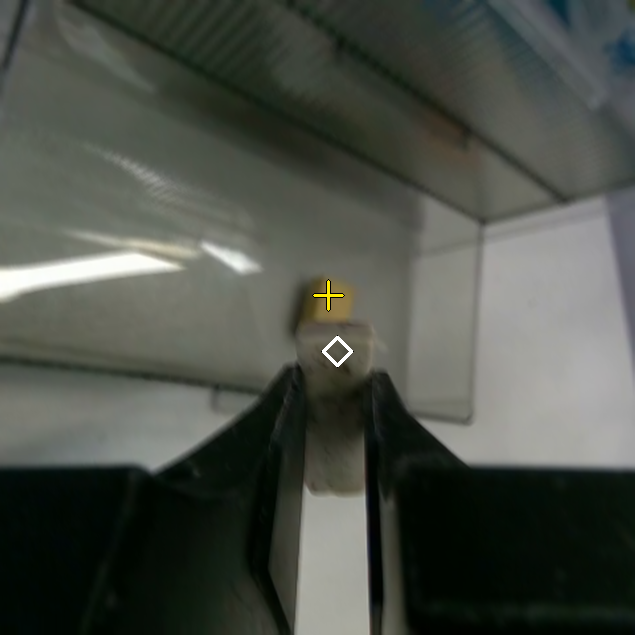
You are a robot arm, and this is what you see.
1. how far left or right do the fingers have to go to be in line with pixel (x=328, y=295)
0.4 inches left.
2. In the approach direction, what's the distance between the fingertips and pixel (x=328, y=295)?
4.1 inches.
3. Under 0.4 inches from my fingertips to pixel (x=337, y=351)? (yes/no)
No.
